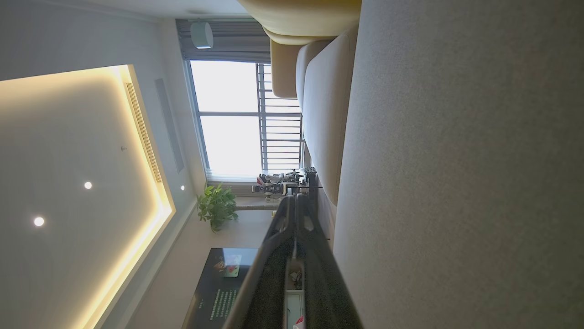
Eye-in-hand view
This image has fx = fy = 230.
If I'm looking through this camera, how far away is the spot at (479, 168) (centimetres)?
about 13.1 centimetres
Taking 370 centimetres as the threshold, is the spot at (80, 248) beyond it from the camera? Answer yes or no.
no
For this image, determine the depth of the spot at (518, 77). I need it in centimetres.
about 10.5 centimetres
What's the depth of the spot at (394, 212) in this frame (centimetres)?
about 22.9 centimetres
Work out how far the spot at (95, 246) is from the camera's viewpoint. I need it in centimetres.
about 206.3 centimetres
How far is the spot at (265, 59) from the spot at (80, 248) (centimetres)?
about 289.3 centimetres
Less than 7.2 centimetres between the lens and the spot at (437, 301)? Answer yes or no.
no
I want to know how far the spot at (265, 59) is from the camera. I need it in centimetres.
about 311.6 centimetres
